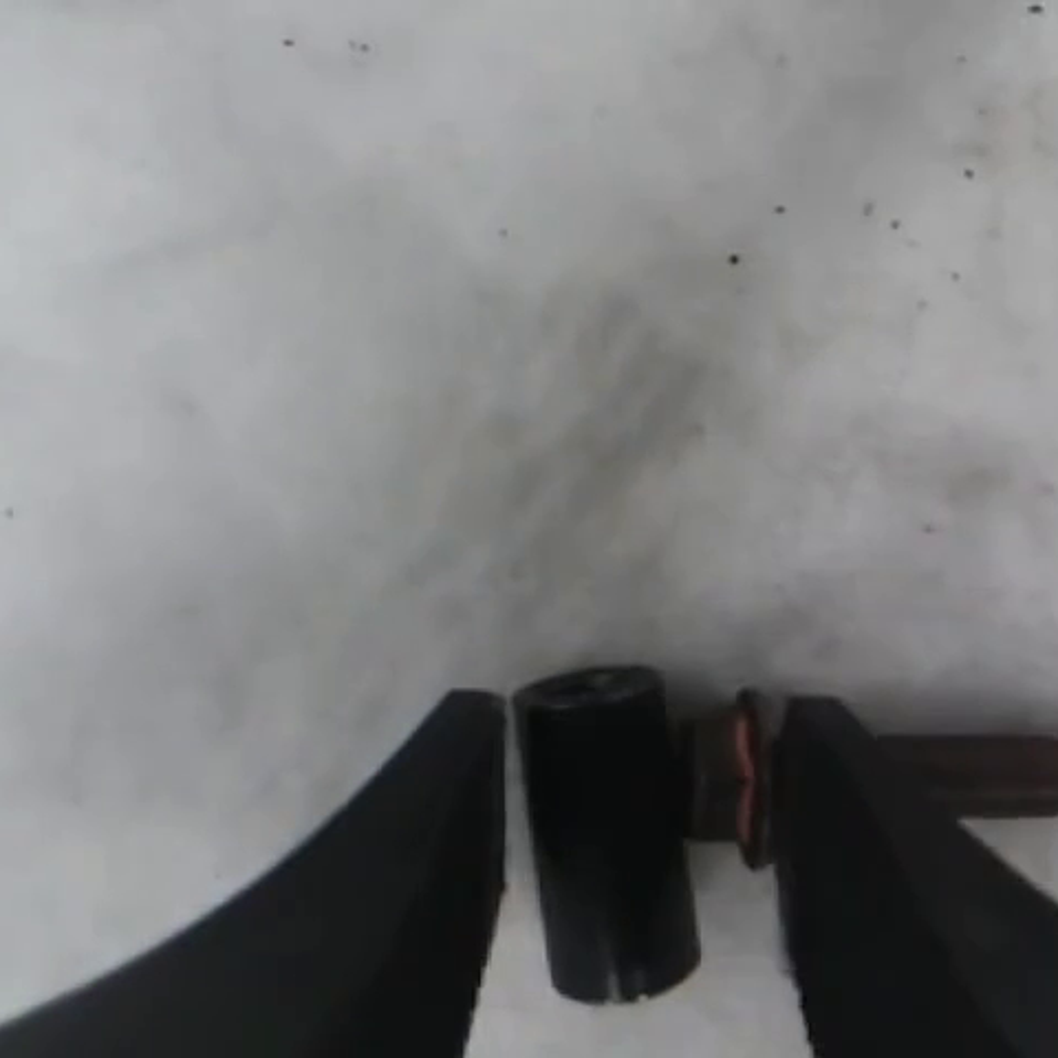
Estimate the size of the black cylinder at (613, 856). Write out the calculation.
True size ≈ 3.6 cm
Endpoints: (589, 671), (633, 999)
Size in the image = √((633 − 589)² + (999 − 671)²) = 331 px
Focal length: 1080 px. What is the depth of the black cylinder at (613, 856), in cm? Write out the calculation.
Depth = focal length × true size / size in the image = 1080 × 3.6 / 331 = 11.7 cm
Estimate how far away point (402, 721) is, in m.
0.136
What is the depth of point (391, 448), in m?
0.135
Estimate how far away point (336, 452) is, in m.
0.135
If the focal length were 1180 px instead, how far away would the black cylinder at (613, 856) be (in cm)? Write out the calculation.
Depth = focal length × true size / size in the image = 1180 × 3.6 / 331 = 12.8 cm
